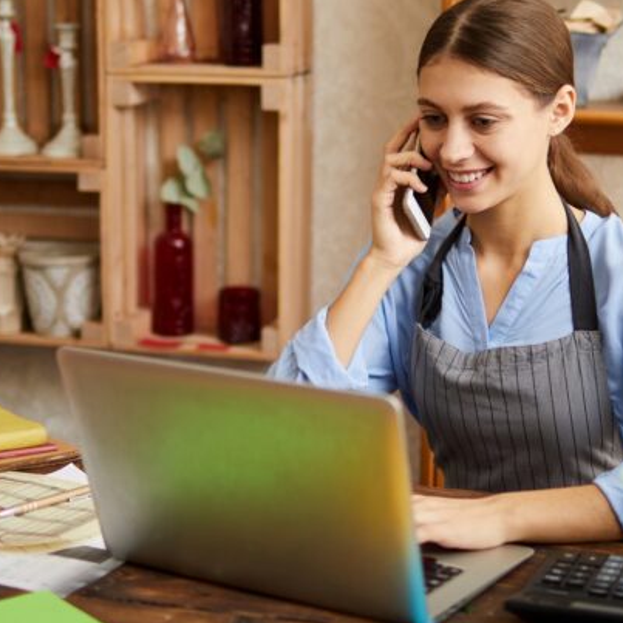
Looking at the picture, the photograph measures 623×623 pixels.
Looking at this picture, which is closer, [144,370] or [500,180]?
[144,370]

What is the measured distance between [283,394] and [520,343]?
2.77 feet

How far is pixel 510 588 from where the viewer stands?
1.45 m

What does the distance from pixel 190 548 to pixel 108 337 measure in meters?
2.02

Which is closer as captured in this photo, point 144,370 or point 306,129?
point 144,370

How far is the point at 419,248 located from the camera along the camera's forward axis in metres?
2.15

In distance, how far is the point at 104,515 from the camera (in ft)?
4.97

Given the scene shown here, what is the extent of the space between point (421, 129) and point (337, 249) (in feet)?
4.53

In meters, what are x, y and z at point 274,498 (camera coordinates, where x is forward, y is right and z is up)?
(1.33, -0.03, -0.17)

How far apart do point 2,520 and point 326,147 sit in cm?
193

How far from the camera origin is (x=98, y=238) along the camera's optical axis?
3677 millimetres

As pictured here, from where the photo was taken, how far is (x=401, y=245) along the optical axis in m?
2.14

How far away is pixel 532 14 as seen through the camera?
2036mm

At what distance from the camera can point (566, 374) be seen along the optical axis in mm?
2003

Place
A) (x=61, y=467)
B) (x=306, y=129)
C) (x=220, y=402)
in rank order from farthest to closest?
(x=306, y=129) > (x=61, y=467) > (x=220, y=402)

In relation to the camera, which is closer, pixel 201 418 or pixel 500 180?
pixel 201 418

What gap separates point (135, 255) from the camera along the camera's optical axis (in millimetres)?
3527

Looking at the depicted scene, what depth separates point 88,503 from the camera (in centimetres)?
175

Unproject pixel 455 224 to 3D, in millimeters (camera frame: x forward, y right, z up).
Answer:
(2238, 223, 134)

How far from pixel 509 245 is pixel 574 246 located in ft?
0.34

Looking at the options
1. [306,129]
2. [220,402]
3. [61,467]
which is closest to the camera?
[220,402]

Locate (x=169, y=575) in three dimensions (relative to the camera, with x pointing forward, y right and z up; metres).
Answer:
(1.49, -0.15, -0.27)

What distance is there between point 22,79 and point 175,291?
691mm
